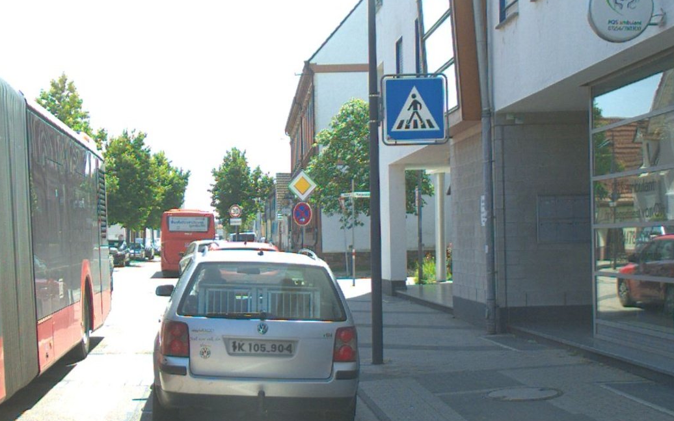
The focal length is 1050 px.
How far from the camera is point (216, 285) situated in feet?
27.2

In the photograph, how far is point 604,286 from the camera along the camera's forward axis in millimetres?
13311

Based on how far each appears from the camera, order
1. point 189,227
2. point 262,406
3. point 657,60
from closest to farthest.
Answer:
1. point 262,406
2. point 657,60
3. point 189,227

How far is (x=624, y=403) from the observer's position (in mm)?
9301

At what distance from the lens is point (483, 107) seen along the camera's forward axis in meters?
16.2

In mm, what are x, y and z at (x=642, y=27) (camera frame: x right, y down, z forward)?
(2777, -1591, 9880)

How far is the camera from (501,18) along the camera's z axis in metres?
15.7

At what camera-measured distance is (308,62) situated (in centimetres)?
5040

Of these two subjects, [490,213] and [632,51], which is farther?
[490,213]

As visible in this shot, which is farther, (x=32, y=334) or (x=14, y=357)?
(x=32, y=334)

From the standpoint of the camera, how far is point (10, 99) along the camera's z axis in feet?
29.7

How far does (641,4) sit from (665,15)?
0.29 meters

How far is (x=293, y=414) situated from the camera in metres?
8.06

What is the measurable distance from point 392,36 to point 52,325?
16392 millimetres

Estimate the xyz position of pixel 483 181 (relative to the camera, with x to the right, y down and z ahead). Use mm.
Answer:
(2315, -440, 16995)

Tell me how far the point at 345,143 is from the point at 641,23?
110 feet

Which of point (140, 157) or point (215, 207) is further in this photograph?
point (140, 157)

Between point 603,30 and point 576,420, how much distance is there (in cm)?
346

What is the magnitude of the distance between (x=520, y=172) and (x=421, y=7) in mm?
4285

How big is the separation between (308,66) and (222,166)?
20.2 feet

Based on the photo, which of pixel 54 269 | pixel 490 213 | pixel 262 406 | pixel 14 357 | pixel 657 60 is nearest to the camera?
pixel 262 406

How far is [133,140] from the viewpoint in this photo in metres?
73.4

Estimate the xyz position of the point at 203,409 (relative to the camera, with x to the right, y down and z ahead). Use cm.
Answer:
(-101, 145, 791)
